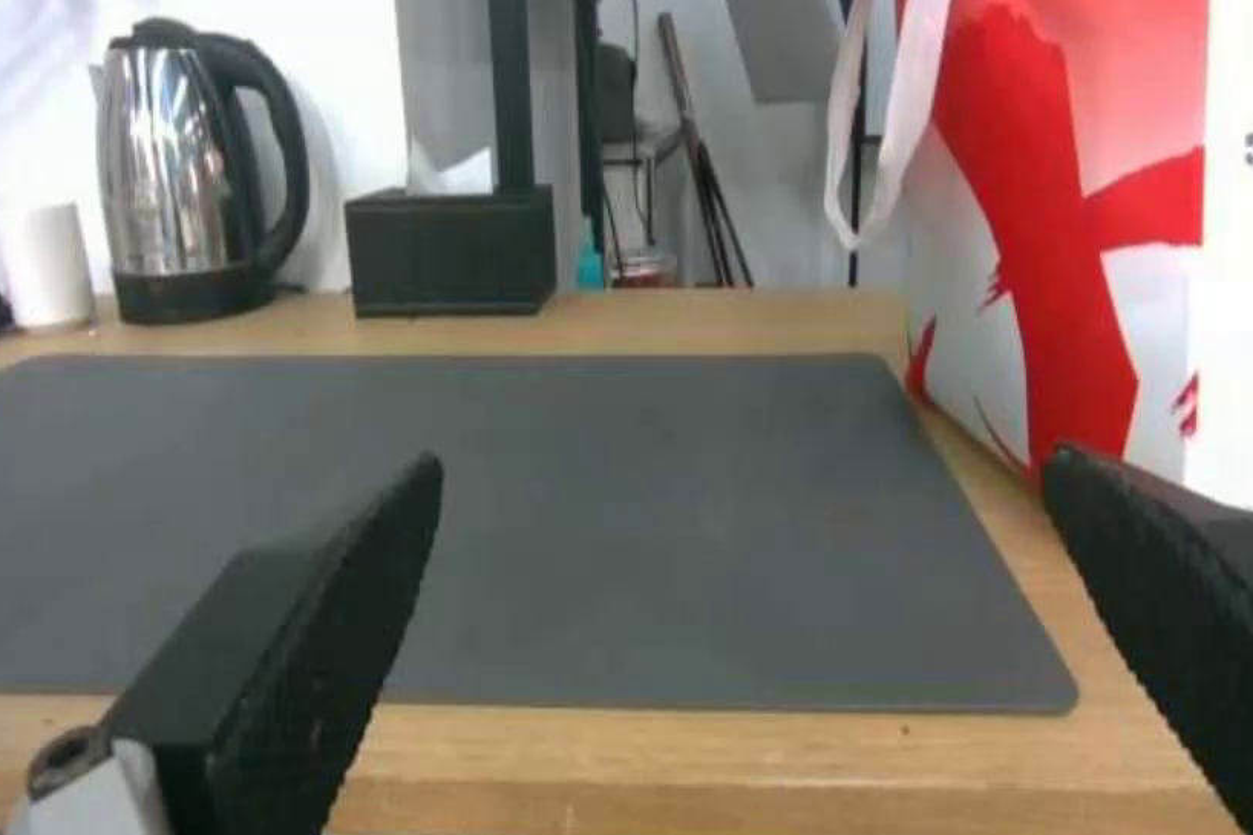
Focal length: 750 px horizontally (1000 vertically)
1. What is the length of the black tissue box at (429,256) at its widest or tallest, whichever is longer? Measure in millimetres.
roughly 217 millimetres
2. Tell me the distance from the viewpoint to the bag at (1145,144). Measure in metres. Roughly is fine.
roughly 0.31 metres
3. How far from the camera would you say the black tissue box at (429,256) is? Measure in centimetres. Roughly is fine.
roughly 79 centimetres
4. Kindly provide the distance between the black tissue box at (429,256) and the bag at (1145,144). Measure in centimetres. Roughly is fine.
roughly 67 centimetres
